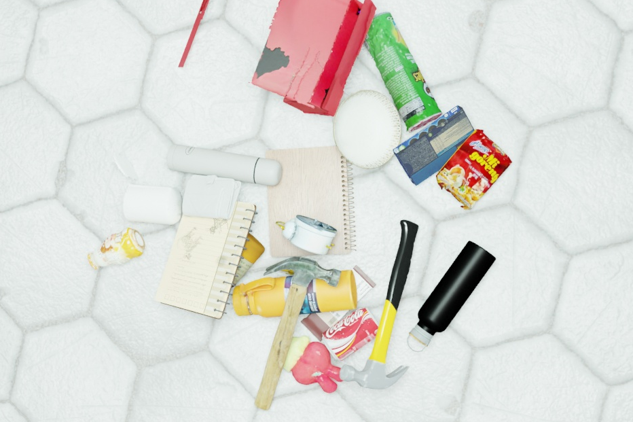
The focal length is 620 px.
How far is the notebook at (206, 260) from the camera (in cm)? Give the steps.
Edges: (238, 201), (202, 314)
True size across the view ≈ 22.6 cm
Size in pixels = √((238 − 202)² + (314 − 201)²) = 119 px
Distance from the camera = focal length × true size / size in pixels = 620 × 22.6 / 119 = 117.7 cm
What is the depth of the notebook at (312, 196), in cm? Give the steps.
Edges: (306, 148), (306, 256)
True size across the view ≈ 21.2 cm
Size in pixels = 256 − 148 = 108 px
Distance from the camera = focal length × true size / size in pixels = 620 × 21.2 / 108 = 121.7 cm
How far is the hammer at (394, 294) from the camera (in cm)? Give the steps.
Edges: (415, 223), (350, 381)
True size across the view ≈ 31.8 cm
Size in pixels = √((415 − 350)² + (381 − 223)²) = 171 px
Distance from the camera = focal length × true size / size in pixels = 620 × 31.8 / 171 = 115.3 cm
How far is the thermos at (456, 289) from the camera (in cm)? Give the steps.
Edges: (484, 248), (411, 349)
True size across the view ≈ 23.4 cm
Size in pixels = √((484 − 411)² + (349 − 248)²) = 125 px
Distance from the camera = focal length × true size / size in pixels = 620 × 23.4 / 125 = 116.1 cm
